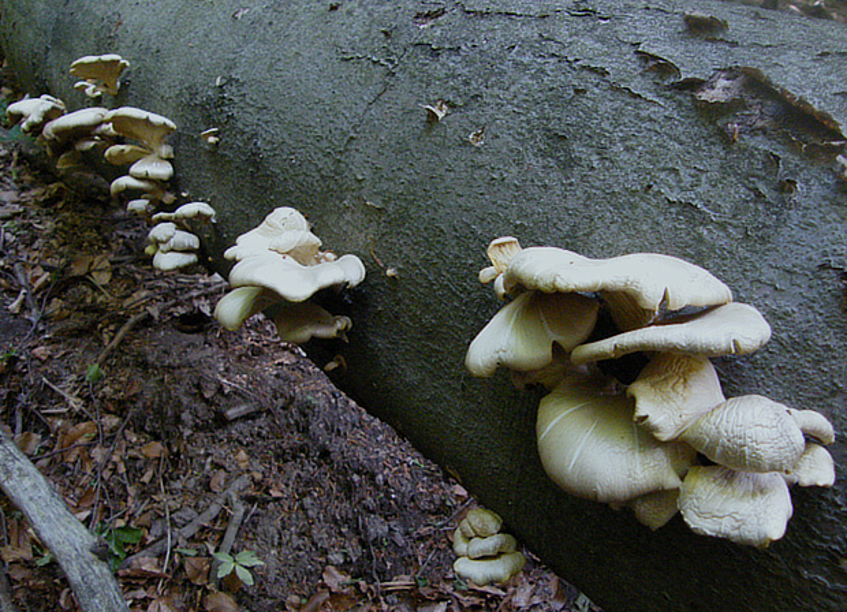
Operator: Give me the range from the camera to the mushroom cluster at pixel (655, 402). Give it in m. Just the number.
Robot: 0.318
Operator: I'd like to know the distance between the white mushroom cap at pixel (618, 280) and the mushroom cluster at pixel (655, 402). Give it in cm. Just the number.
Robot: 6.7
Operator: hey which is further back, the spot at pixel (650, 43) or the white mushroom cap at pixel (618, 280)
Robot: spot at pixel (650, 43)
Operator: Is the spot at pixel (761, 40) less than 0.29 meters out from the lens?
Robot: no
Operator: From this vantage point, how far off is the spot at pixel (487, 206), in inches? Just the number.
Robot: 17.1
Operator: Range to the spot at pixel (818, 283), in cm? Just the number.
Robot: 33.7
